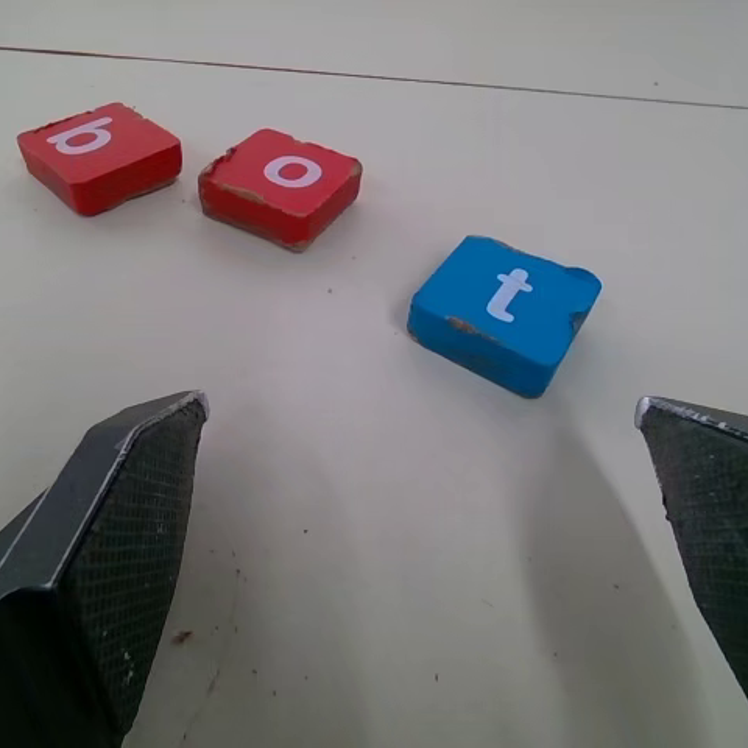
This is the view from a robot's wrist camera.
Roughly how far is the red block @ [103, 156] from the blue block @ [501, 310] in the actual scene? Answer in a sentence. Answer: The segment joining the red block @ [103, 156] and the blue block @ [501, 310] has a length of 4.2 inches.
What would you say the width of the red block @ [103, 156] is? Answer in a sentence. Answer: For the red block @ [103, 156], the width is 1.5 inches.
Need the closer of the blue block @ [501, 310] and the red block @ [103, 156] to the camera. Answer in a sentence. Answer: Of the blue block @ [501, 310] and the red block @ [103, 156], the camera is closer to the blue block.
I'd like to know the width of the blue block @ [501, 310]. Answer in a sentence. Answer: Edge to edge, the blue block @ [501, 310] spans 1.3 inches.
